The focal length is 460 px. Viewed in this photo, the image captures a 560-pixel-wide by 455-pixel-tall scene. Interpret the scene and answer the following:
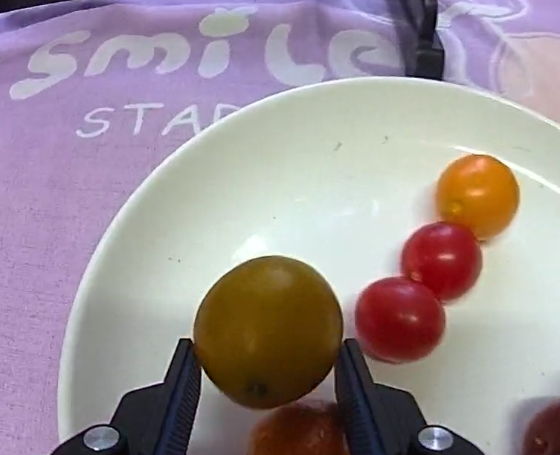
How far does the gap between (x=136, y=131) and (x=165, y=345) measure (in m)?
0.11

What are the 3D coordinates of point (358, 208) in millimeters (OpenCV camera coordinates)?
(33, -8, 188)

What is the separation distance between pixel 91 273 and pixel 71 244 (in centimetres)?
5.1

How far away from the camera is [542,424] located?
0.371 feet

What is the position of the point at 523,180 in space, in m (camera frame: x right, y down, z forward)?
(0.115, -0.023, 0.193)

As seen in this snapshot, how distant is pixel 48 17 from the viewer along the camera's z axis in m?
0.29

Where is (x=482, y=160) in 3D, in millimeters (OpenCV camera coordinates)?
(78, -26, 164)

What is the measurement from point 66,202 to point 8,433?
104 millimetres

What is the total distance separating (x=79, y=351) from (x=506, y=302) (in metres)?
0.16

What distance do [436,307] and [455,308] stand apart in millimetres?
31

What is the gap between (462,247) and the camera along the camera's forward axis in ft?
0.49

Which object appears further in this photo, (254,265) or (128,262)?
(128,262)

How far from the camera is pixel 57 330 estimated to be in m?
0.16

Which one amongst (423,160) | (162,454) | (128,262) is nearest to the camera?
(162,454)

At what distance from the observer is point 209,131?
0.18 meters

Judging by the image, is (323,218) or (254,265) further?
(323,218)

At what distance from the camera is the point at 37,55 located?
260 millimetres

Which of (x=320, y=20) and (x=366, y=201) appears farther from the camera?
(x=320, y=20)

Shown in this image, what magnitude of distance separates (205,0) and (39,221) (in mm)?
193

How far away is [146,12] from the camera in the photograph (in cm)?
27.9

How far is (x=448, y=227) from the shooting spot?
0.503 ft

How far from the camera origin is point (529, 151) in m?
0.19

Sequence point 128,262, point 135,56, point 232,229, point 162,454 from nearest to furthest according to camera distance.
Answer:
point 162,454, point 128,262, point 232,229, point 135,56
